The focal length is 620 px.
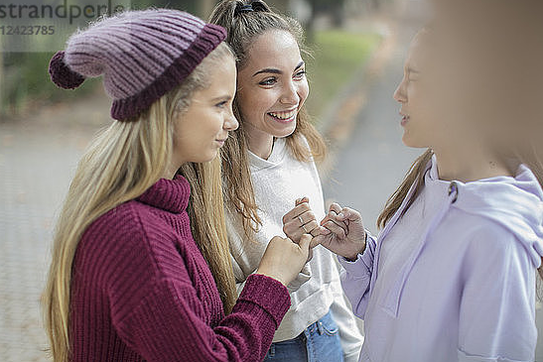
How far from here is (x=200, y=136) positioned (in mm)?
1360

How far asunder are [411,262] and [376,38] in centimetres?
1698

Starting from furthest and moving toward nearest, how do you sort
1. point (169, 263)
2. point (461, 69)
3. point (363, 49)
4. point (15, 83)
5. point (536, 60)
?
point (363, 49)
point (15, 83)
point (169, 263)
point (461, 69)
point (536, 60)

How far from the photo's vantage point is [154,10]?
1363mm

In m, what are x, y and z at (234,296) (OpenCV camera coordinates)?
(-0.09, 0.29, 1.56)

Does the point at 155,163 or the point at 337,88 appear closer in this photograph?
the point at 155,163

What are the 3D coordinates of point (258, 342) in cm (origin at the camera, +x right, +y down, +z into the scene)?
(-3, 35, 135)

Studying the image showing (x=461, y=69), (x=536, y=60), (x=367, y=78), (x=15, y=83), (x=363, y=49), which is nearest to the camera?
(x=536, y=60)

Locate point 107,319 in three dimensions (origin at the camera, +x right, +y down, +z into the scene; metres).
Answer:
(-0.34, 0.29, 1.28)

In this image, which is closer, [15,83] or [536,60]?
[536,60]

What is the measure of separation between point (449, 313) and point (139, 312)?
60 cm

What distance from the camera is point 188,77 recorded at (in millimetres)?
1315

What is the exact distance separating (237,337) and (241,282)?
38 cm

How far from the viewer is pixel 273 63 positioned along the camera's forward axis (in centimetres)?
170

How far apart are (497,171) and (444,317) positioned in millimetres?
307

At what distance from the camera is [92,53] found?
4.16ft

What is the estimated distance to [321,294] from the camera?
1.79 m

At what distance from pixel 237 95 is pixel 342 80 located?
31.9 feet

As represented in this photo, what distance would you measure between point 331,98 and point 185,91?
8.16 metres

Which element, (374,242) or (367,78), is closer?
(374,242)

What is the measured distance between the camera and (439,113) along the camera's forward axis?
1.14 meters

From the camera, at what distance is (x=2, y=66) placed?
8.86 metres

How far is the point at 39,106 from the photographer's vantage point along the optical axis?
31.4 feet
